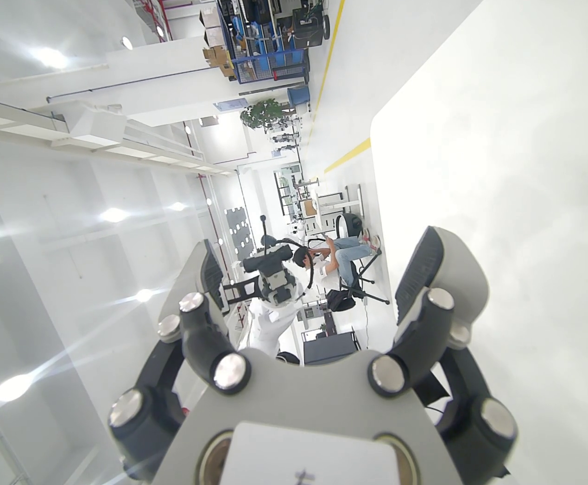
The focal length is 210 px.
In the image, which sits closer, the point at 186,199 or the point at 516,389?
the point at 516,389

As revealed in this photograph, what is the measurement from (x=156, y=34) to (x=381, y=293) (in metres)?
7.705

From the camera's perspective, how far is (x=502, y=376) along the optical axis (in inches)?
10.21

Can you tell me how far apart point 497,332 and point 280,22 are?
4.320m

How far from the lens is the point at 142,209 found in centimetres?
499.6

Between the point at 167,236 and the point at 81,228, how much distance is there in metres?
1.648

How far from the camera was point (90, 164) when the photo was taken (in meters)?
4.161

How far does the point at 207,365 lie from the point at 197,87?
19.288ft

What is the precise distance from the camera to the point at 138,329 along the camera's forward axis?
15.420 ft

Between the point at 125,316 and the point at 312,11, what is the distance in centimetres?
607.8

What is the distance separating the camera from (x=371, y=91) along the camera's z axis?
1.781 m

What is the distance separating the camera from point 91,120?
3.633 m

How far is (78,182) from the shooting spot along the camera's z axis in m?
3.958

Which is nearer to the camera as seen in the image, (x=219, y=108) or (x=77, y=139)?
(x=77, y=139)

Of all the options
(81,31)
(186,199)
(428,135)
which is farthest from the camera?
(186,199)

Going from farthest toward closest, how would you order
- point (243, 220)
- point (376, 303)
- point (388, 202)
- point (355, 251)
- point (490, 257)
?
point (243, 220) → point (376, 303) → point (355, 251) → point (388, 202) → point (490, 257)

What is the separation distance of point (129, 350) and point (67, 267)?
1.912 m

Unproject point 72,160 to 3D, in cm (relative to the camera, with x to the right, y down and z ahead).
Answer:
(-389.7, -147.1, 389.6)

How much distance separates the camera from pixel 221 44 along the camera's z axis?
3954 mm

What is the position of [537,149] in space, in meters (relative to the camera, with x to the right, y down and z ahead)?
(0.215, -0.082, 0.158)

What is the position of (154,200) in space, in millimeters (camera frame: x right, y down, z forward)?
(-3376, -1055, 5289)

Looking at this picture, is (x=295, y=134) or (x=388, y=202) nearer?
(x=388, y=202)

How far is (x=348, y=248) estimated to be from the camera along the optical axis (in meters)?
2.462
